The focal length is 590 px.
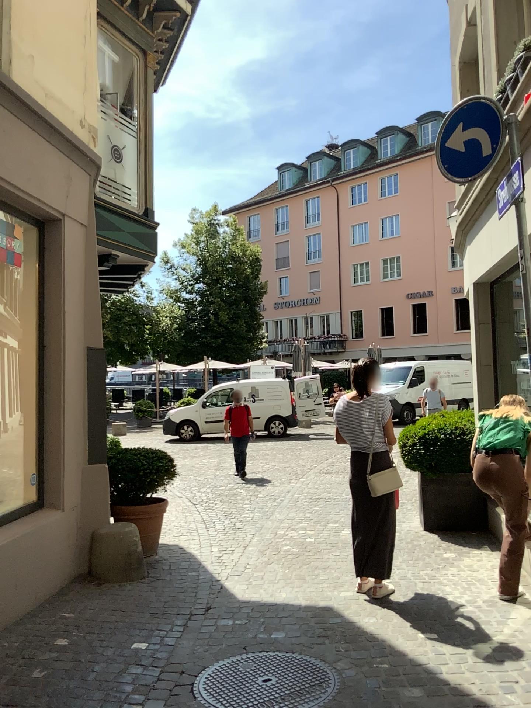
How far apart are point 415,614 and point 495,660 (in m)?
0.74

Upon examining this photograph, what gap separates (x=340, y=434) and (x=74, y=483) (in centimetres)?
213

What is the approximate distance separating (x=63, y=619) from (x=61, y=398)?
160 cm

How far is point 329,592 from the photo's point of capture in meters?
4.21

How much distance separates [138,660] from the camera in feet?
10.5

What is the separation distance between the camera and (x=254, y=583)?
4.43 m

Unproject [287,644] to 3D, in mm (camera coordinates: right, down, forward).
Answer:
(119, 1652, 3318)

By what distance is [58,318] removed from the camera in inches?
181

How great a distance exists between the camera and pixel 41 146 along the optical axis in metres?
4.29

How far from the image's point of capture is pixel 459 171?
4000 mm

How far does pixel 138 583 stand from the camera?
14.7 ft

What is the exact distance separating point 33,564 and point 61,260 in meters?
2.24

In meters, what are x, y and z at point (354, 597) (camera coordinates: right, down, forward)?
(0.61, 1.71, 4.09)

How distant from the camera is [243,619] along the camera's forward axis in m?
3.72

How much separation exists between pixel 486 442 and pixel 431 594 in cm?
110

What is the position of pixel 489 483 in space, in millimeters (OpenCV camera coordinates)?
(1514, 897, 3990)

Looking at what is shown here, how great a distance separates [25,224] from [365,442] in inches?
118

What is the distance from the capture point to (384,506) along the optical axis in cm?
424
